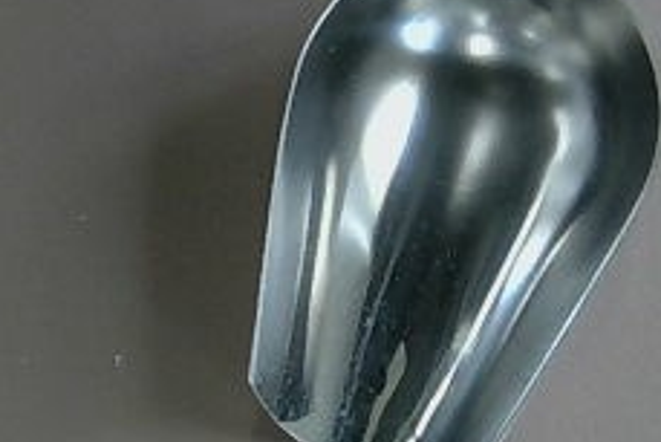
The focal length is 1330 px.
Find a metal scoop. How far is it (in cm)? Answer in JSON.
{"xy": [471, 122], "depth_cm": 36.1}
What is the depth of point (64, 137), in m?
0.386
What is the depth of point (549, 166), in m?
0.356
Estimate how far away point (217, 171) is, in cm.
38.6
